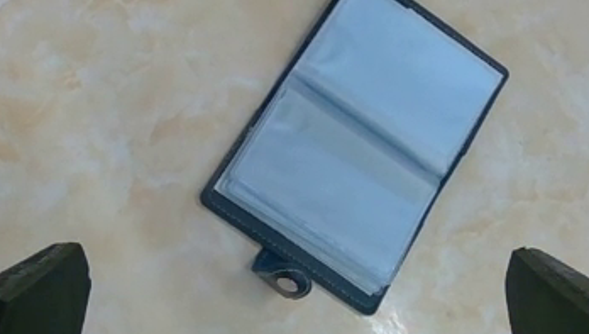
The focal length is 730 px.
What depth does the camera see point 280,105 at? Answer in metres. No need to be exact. 0.36
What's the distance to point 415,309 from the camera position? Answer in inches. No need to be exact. 15
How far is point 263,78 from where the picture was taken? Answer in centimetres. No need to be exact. 37
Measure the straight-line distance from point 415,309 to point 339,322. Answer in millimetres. 42
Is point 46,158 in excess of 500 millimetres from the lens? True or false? False
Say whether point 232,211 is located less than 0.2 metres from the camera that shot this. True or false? False
